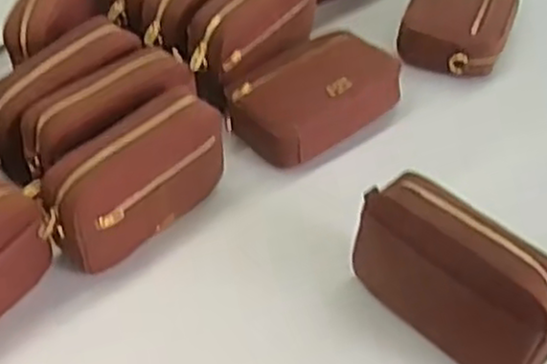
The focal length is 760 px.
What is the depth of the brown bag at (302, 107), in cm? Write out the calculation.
Edges: (240, 138), (386, 51)
Physical size ≈ 19.3 cm
Size in pixels = √((386 − 240)² + (138 − 51)²) = 170 px
Depth = focal length × physical size ÷ size in pixels = 760 × 19.3 ÷ 170 = 86.3 cm
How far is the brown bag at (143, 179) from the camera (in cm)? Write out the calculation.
Edges: (51, 234), (222, 121)
Physical size ≈ 20.0 cm
Size in pixels = √((222 − 51)² + (234 − 121)²) = 205 px
Depth = focal length × physical size ÷ size in pixels = 760 × 20.0 ÷ 205 = 74.1 cm
